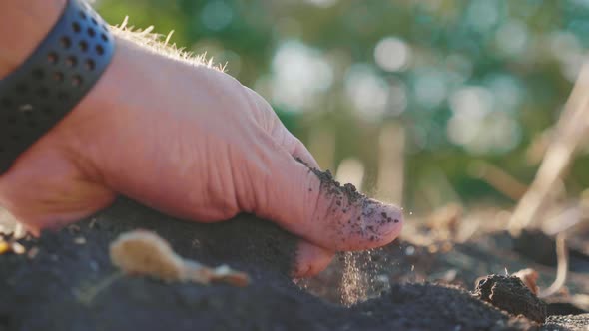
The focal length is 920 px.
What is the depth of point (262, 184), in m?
0.45
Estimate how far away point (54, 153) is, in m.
0.42
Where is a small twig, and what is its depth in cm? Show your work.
Pixel: (559, 267)
Endpoints: (552, 294), (564, 232)
Span in the image = √((564 − 552)² + (294 − 232)²) = 63 px
Actual span ≈ 4.0 cm
Depth = focal length × actual span ÷ span in the image = 920 × 4.0 ÷ 63 = 58.4 cm
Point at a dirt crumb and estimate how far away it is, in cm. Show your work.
Pixel: (511, 296)
Endpoints: (478, 282), (545, 313)
Span in the image = √((545 − 478)² + (313 − 282)²) = 74 px
Actual span ≈ 3.4 cm
Depth = focal length × actual span ÷ span in the image = 920 × 3.4 ÷ 74 = 42.3 cm
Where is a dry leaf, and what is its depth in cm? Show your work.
Pixel: (166, 261)
Endpoints: (111, 246), (248, 283)
Span in the image = √((248 − 111)² + (283 − 246)²) = 142 px
Actual span ≈ 5.0 cm
Depth = focal length × actual span ÷ span in the image = 920 × 5.0 ÷ 142 = 32.4 cm
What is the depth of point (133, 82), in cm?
42.3
